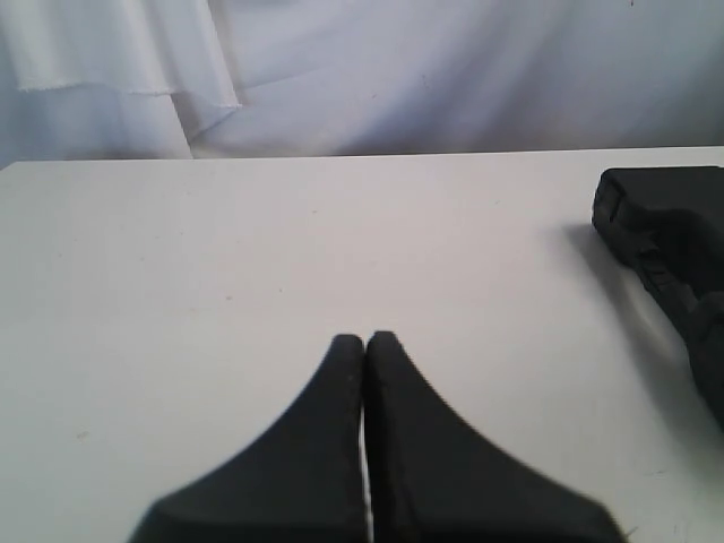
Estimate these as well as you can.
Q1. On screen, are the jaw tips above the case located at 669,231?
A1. no

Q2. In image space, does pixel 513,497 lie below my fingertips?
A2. yes

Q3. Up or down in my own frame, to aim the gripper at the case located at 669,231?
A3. down

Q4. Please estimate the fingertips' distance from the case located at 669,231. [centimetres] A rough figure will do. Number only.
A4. 39

